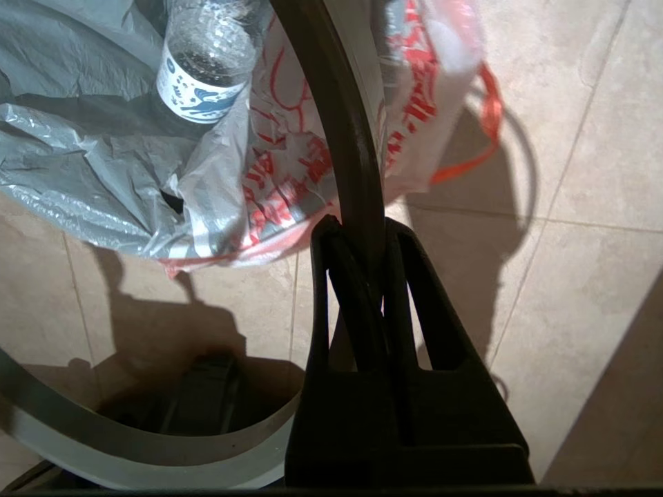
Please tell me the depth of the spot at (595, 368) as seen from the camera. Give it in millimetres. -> 671 millimetres.
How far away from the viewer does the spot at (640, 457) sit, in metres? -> 0.774 metres.
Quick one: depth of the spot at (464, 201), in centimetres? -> 54.0 centimetres.
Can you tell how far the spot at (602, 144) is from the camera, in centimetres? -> 49.6 centimetres.
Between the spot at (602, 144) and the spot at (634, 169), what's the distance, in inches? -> 2.1 inches.
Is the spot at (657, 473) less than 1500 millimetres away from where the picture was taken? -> Yep.
